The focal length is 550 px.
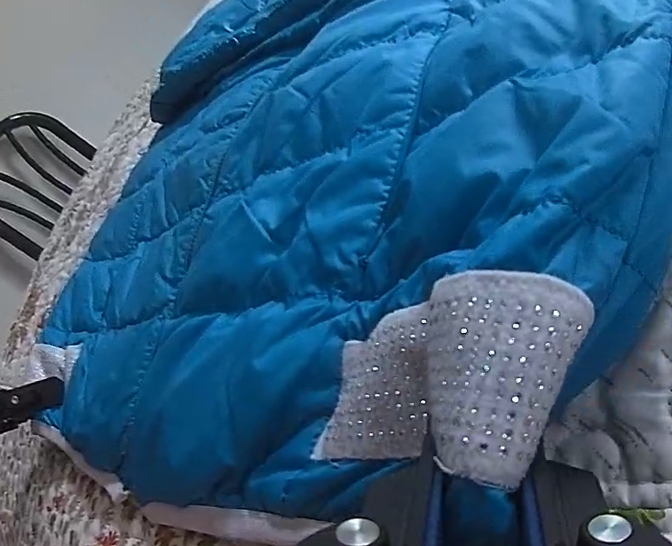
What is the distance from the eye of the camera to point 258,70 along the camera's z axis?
370 mm

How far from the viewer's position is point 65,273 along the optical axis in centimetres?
63.3

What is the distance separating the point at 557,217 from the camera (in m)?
0.119

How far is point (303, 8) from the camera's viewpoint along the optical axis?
0.359 m

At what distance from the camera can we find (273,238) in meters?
0.213

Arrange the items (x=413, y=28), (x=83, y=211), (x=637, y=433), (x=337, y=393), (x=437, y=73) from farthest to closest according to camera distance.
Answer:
(x=83, y=211) → (x=413, y=28) → (x=437, y=73) → (x=337, y=393) → (x=637, y=433)

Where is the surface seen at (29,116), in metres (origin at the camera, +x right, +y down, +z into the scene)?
(-0.863, -0.412, 1.282)

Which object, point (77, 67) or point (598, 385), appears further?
point (77, 67)

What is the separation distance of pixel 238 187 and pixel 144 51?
1.634m

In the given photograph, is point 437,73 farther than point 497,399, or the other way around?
point 437,73

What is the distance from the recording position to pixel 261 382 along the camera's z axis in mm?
170

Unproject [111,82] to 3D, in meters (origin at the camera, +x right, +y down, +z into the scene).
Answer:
(-0.728, -0.576, 1.532)

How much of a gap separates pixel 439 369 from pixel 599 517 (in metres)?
0.044

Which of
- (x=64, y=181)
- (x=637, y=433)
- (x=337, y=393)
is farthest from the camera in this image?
(x=64, y=181)

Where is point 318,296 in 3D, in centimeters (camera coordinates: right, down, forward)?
(-0.6, 0.8, 18.1)

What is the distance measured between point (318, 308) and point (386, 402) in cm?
4.9

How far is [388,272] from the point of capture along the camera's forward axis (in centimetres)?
16.5

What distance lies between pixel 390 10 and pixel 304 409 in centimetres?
20.2

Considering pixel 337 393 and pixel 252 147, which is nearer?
pixel 337 393

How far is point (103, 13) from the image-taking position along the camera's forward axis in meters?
1.505

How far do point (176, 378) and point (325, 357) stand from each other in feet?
0.245

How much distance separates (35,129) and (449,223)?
1.501 meters

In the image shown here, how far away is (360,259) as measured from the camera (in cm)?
17.5
